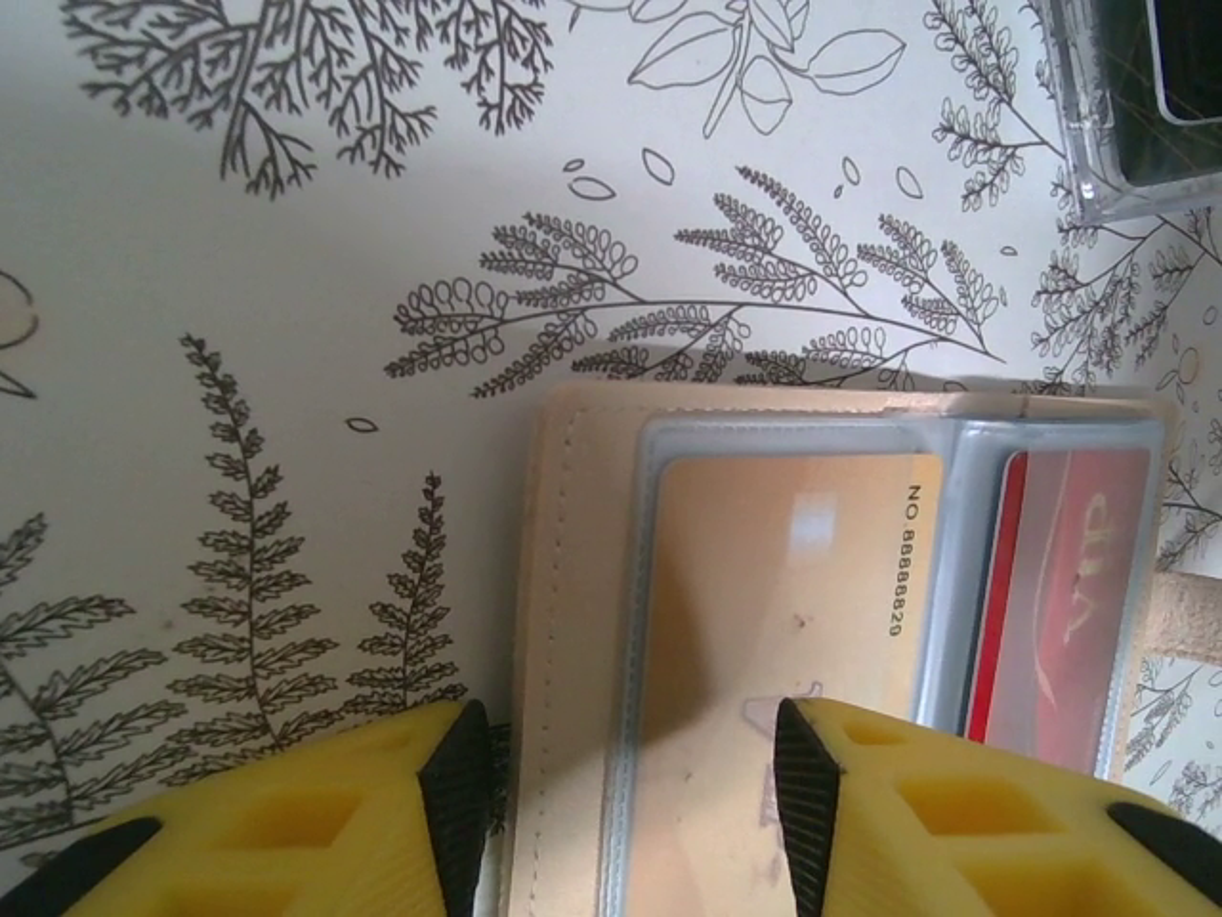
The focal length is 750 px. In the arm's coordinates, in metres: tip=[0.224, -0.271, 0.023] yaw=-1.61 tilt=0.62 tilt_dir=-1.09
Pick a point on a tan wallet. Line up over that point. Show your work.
Tan wallet: pixel (573, 574)
Going straight down, the gripper lands at: (626, 727)
Gap right in the picture ≈ -0.007 m
Gap up in the picture ≈ 0.022 m
Picture right, in the arm's axes = (cos(yaw), sin(yaw)) = (cos(-1.61), sin(-1.61)) = (-0.039, -0.999)
Picture up, in the arm's axes = (-sin(yaw), cos(yaw)) = (0.999, -0.039)
Move = gap right * picture right + gap up * picture up = -0.007 * (-0.039, -0.999) + 0.022 * (0.999, -0.039) = (0.022, 0.006) m
Goal = tip + move = (0.224, -0.271) + (0.022, 0.006) = (0.246, -0.265) m
Length of the move = sqrt(0.022^2 + 0.006^2) = 0.023 m
Lined up before the move (within 0.02 m)? 0.023 >= 0.02, so no
